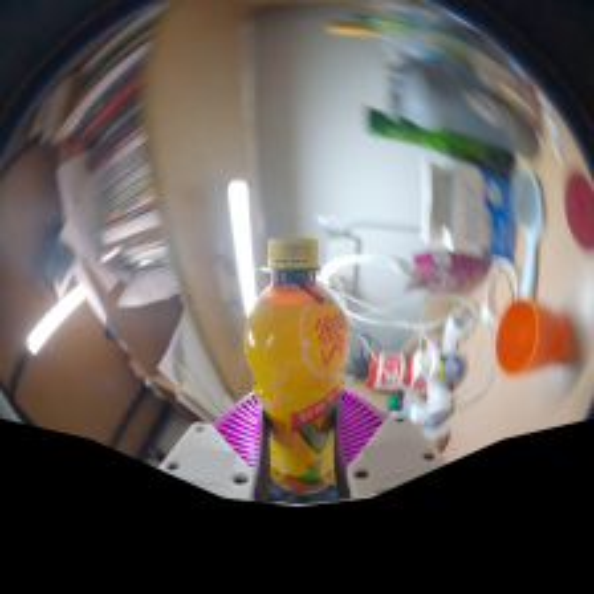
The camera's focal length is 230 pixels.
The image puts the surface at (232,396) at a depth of 43 centimeters.
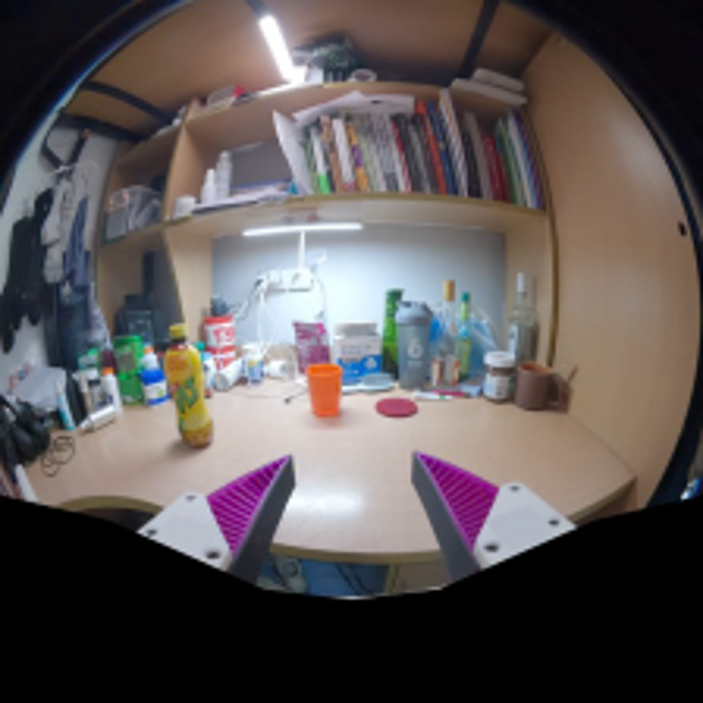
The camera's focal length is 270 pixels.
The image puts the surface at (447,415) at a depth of 54 centimeters.
